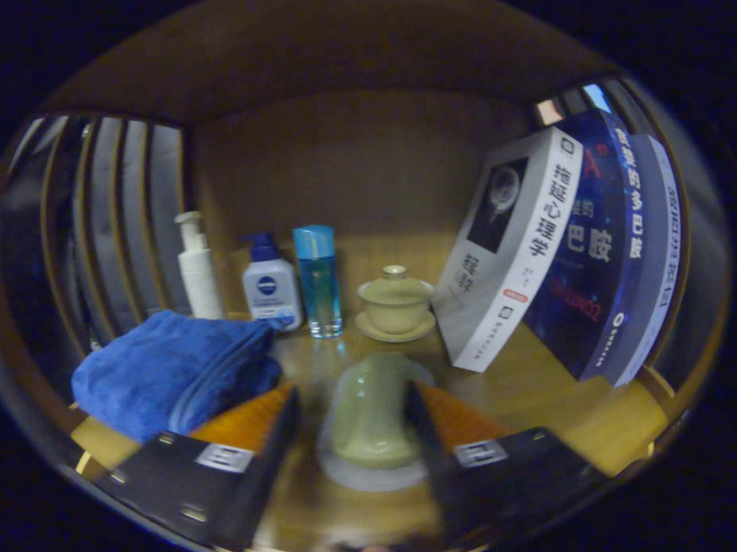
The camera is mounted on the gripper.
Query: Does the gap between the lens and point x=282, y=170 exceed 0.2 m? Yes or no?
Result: yes
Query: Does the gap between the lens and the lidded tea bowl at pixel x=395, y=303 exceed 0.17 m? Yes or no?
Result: yes
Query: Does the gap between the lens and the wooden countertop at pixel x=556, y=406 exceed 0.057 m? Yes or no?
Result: yes
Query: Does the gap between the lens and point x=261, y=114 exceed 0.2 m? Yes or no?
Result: yes
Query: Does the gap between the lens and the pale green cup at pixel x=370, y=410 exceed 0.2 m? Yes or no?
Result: no
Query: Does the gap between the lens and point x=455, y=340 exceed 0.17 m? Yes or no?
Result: yes
